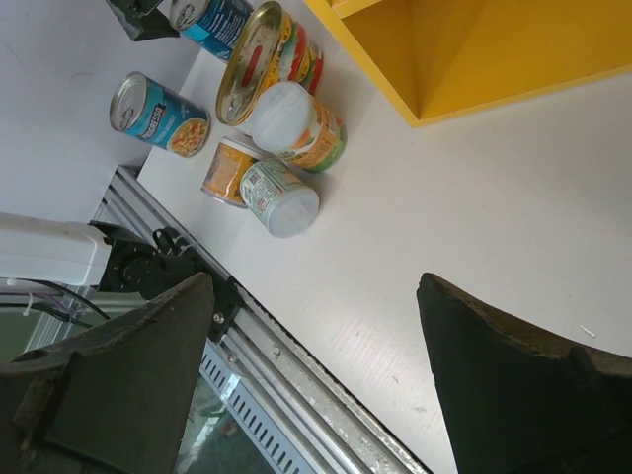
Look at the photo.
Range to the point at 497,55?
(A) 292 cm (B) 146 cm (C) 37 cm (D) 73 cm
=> (C) 37 cm
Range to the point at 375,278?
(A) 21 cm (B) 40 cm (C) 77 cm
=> (B) 40 cm
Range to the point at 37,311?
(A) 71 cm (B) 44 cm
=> (A) 71 cm
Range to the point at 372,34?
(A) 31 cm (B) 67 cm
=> (A) 31 cm
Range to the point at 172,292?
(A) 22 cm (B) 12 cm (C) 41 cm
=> (B) 12 cm
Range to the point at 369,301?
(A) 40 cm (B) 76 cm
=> (A) 40 cm
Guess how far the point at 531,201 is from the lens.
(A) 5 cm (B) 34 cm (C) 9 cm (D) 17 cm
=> (B) 34 cm
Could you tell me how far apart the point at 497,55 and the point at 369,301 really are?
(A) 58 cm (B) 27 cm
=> (B) 27 cm
